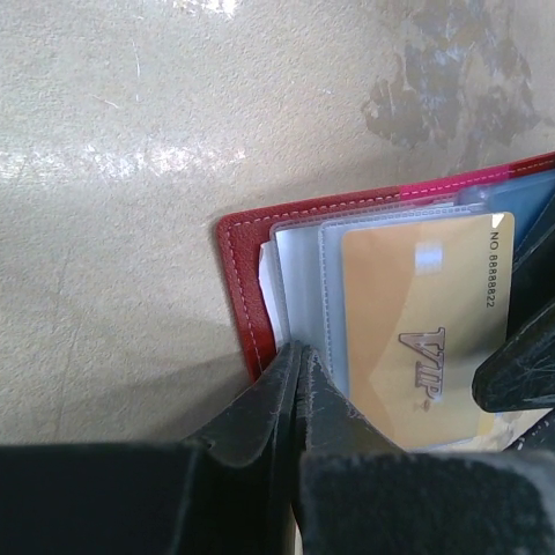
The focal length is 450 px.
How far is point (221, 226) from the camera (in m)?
0.132
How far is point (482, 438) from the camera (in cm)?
23.9
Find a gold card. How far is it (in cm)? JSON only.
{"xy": [427, 283], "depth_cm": 14.2}
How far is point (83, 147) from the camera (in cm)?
10.9
